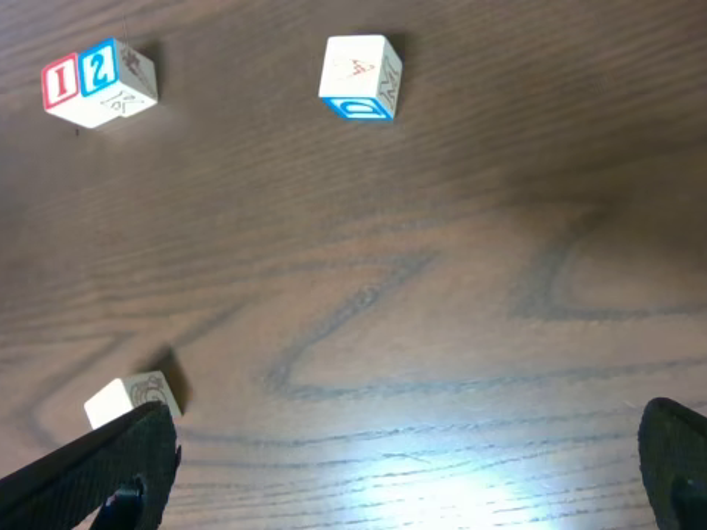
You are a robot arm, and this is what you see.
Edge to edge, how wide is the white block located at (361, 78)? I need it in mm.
39 millimetres.
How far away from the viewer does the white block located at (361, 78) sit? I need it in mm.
223 millimetres.
